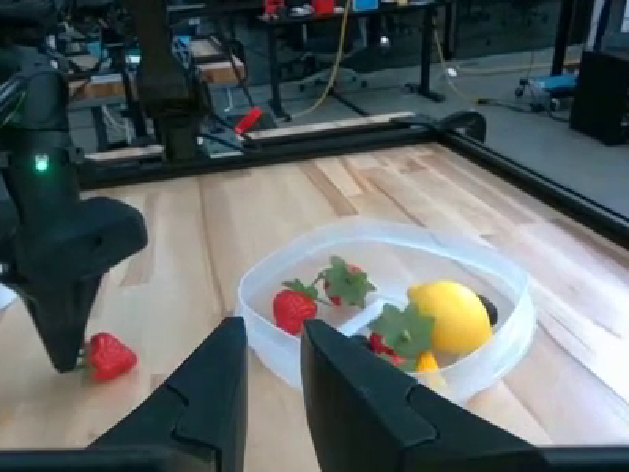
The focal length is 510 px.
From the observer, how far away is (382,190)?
0.62 meters

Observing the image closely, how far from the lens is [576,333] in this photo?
374 mm

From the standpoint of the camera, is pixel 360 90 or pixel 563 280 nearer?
pixel 563 280

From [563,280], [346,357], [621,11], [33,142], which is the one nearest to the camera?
[346,357]

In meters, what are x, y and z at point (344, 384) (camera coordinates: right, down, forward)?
(0.004, 0.023, 0.079)

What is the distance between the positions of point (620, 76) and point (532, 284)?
3.14m

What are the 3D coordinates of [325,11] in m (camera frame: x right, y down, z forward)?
(0.063, -1.570, 3.691)

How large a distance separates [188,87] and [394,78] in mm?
4306

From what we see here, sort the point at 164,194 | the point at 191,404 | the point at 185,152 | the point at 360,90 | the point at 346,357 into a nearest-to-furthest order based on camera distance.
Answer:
the point at 191,404, the point at 346,357, the point at 164,194, the point at 185,152, the point at 360,90

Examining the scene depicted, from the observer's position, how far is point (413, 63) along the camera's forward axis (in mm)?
4665

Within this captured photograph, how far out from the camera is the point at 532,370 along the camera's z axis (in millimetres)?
342

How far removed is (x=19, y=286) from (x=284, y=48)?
4.14 meters

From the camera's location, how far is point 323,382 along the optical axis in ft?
0.29

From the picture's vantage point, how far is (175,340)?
0.37 meters

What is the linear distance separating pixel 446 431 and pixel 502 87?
4689mm

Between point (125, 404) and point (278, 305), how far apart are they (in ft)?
0.40

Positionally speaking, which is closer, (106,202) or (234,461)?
(234,461)

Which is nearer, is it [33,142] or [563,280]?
[33,142]

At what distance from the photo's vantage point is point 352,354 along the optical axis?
3.44 inches

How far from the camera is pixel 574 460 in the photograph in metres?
0.04

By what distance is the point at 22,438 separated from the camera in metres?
0.29

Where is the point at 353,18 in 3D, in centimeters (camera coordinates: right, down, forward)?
(27.0, -158.1, 385.6)

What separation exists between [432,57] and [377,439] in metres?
4.81
